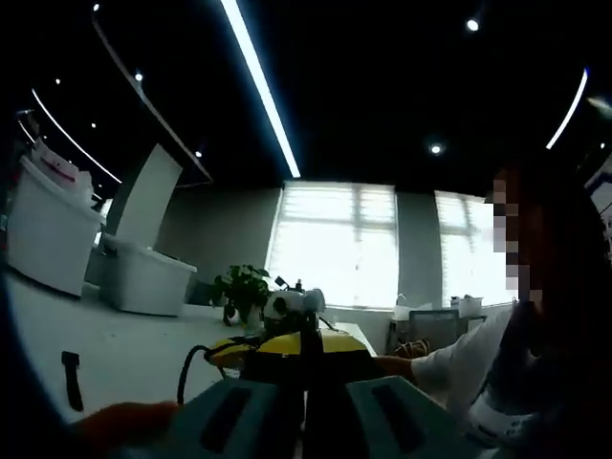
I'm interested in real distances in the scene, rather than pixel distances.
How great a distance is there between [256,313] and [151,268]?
566mm

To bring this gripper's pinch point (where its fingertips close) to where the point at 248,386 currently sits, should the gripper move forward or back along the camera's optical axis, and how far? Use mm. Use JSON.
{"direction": "back", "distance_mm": 74}

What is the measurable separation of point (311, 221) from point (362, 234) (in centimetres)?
76.0

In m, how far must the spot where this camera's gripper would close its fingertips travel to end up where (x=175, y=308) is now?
0.735

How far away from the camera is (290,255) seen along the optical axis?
2767mm

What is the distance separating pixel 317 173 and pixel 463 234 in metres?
2.247

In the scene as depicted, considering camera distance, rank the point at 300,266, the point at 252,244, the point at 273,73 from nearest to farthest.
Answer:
1. the point at 273,73
2. the point at 300,266
3. the point at 252,244

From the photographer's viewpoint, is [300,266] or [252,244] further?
[252,244]

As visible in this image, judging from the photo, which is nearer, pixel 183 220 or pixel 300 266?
pixel 300 266

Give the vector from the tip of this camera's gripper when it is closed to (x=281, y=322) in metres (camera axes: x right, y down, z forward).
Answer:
(-0.045, 0.081, 0.152)

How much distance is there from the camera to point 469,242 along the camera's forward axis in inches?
82.76

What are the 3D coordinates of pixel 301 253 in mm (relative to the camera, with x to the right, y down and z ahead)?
(-166, 277, 2735)

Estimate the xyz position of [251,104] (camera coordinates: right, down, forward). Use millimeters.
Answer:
(-718, -1489, 1922)

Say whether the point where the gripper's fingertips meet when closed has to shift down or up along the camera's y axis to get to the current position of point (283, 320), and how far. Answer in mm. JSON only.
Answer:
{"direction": "down", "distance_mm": 79}

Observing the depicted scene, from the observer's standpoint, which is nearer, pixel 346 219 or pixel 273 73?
pixel 273 73

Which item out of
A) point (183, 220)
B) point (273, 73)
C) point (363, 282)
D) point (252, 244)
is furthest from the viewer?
point (183, 220)

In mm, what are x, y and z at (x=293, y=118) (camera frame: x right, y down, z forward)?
(-237, -1307, 2024)

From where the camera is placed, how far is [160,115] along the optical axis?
1753 millimetres

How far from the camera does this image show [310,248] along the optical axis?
2.728m

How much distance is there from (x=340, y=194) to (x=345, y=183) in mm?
211

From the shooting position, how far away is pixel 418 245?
2.275 m

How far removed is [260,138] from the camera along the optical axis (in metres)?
2.408

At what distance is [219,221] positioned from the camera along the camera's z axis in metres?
3.384

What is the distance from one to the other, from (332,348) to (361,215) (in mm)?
2687

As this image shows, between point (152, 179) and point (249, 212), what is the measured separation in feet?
5.650

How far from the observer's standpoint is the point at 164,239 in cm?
367.5

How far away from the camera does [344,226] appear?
2696 millimetres
